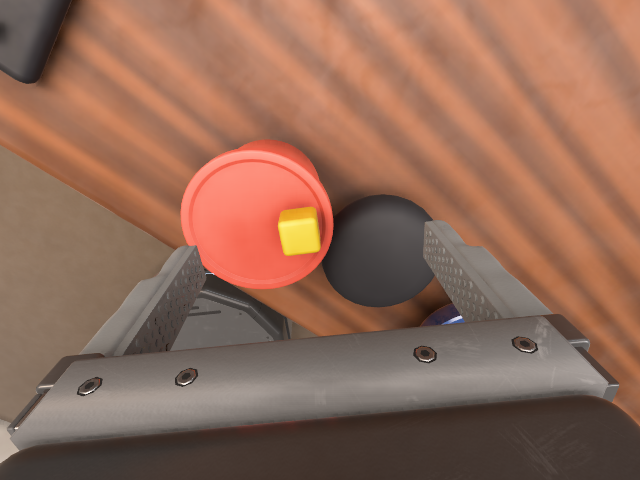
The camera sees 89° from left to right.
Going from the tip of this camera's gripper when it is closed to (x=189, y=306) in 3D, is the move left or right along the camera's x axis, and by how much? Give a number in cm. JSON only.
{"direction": "left", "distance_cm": 5.3}

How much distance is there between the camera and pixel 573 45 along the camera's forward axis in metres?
0.23

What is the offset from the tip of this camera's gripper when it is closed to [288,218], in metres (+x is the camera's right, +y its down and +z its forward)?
(-0.014, -0.017, 0.019)

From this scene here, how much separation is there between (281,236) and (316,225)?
2.1cm

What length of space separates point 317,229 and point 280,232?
0.068 ft

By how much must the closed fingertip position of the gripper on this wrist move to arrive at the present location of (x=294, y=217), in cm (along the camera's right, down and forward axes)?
(-1.0, -1.8, 1.9)

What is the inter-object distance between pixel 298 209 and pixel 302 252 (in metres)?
0.03

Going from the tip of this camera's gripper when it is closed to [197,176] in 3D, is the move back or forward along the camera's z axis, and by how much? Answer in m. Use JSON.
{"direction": "forward", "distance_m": 0.024}

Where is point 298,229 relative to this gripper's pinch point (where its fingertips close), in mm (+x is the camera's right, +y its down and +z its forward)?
(-8, -11, 16)

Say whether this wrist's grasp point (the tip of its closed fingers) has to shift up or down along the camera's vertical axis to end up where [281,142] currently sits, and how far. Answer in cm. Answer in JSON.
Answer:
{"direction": "up", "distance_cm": 7.9}

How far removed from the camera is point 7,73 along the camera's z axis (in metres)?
0.21

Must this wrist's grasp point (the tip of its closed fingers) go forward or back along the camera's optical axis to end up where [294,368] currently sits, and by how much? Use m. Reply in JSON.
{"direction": "back", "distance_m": 0.095}

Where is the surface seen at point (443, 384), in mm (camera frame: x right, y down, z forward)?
(23, 27, 62)

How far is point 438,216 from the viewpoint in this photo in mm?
285

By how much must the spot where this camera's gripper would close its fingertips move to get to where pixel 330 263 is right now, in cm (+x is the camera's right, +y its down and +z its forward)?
(1.2, 1.3, 9.3)

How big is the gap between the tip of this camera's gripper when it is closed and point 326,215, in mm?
43

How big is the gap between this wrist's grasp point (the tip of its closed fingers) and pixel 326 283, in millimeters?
154

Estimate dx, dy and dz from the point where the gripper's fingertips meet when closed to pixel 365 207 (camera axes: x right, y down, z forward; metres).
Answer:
(0.038, -0.029, 0.079)

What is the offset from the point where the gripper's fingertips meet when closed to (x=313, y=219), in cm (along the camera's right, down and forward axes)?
(0.0, -1.7, 1.5)

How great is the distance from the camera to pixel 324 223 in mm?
204
